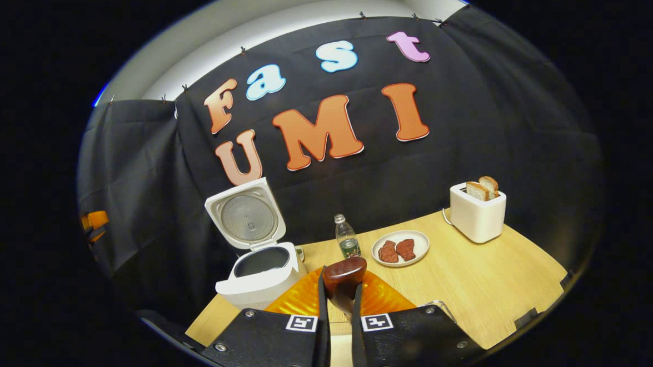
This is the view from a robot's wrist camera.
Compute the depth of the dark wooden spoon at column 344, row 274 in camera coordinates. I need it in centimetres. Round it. The dark wooden spoon at column 344, row 274 sits 10 centimeters from the camera.
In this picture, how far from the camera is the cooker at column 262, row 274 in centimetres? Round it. Relative to the camera, the cooker at column 262, row 274 sits at a depth of 35 centimeters.
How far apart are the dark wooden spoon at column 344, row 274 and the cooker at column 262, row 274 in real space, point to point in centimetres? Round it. From the dark wooden spoon at column 344, row 274 to the cooker at column 262, row 274 it is 34 centimeters.
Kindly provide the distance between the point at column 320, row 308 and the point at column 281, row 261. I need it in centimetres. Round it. The point at column 320, row 308 and the point at column 281, row 261 are 48 centimeters apart.
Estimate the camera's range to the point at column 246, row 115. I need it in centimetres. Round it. Relative to the camera, the point at column 246, row 115 sits at a depth of 80 centimeters.
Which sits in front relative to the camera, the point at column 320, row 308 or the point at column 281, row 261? Between the point at column 281, row 261 and the point at column 320, row 308, the nearer to the camera turns out to be the point at column 320, row 308.
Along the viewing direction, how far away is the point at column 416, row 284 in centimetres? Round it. The point at column 416, row 284 sits 36 centimeters from the camera.
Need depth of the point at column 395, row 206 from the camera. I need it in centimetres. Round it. The distance from the camera to the point at column 395, row 206 is 80 centimeters.
